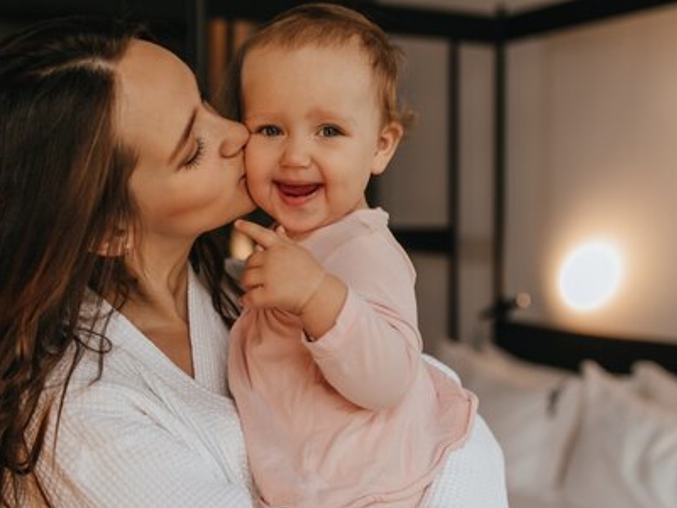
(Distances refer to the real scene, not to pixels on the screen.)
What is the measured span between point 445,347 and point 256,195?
2.50 meters

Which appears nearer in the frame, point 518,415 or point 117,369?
point 117,369

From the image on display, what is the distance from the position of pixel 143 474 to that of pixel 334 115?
0.44 m

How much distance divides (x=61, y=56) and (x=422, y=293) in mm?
3159

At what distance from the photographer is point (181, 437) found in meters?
1.01

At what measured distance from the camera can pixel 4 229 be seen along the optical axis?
3.16ft

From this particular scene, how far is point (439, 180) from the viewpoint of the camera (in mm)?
4041

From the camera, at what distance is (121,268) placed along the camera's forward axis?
3.79 feet

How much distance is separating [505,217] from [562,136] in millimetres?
395

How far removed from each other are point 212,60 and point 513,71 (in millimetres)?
1254

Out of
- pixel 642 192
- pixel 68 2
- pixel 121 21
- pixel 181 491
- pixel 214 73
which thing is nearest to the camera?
pixel 181 491

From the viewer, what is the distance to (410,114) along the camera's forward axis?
1.24m

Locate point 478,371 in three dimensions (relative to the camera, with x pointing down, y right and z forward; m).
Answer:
(0.39, 0.46, 3.34)

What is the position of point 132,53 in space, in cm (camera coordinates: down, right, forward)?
(-21, -22, 104)

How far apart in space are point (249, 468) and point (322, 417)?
102mm

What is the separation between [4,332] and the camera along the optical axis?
3.15 feet

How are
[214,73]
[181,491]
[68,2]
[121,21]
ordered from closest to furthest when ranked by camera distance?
[181,491] → [121,21] → [68,2] → [214,73]

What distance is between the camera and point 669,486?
2.61 m

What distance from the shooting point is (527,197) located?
3.67 metres

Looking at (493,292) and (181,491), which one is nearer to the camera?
(181,491)

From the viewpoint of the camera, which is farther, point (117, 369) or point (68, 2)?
point (68, 2)

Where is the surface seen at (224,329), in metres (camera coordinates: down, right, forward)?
(0.10, -0.15, 1.26)

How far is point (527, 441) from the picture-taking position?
3025 millimetres
